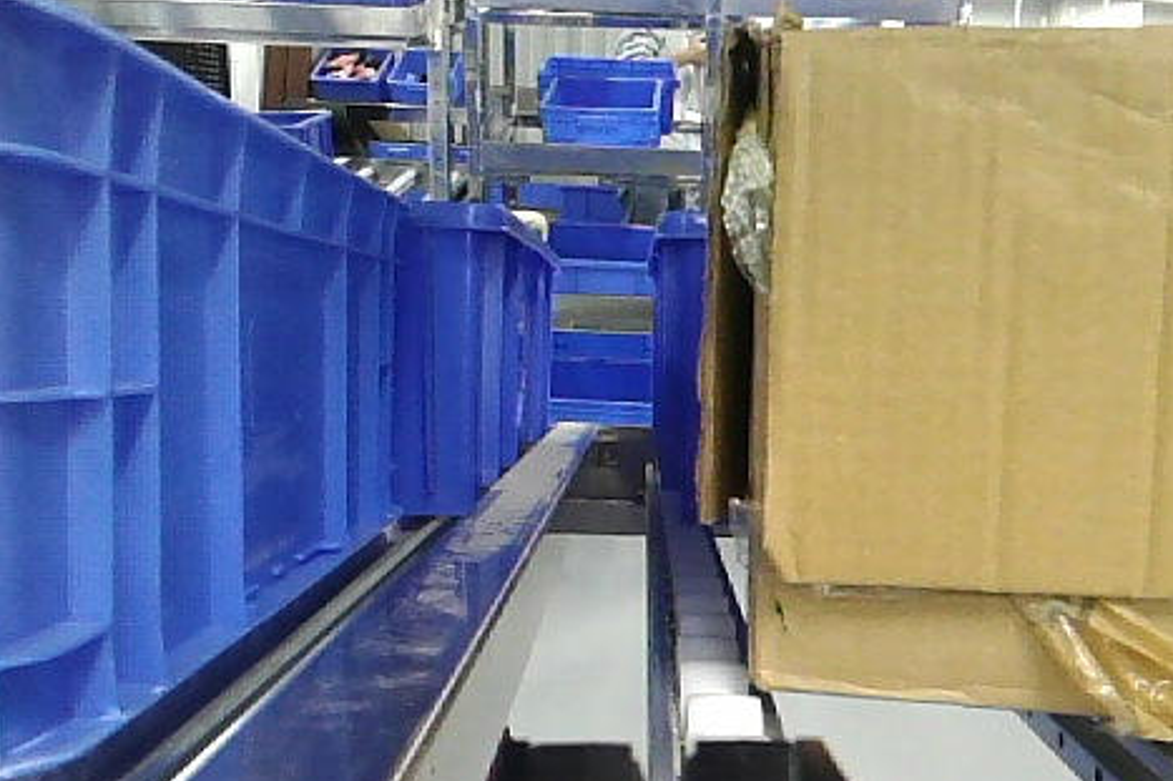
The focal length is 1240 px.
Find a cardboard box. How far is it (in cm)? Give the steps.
Position in the image: (1108, 322)
Endpoints: (1083, 31), (1083, 709)
Apparent size = 709 - 31 = 678 px
Real size ≈ 18.5 cm
Distance from the camera = focal length * real size / apparent size = 1240 * 18.5 / 678 = 33.8 cm
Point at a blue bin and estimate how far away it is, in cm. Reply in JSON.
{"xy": [679, 239], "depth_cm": 65.0}
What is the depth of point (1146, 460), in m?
0.337
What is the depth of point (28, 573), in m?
0.266
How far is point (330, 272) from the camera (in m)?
0.482
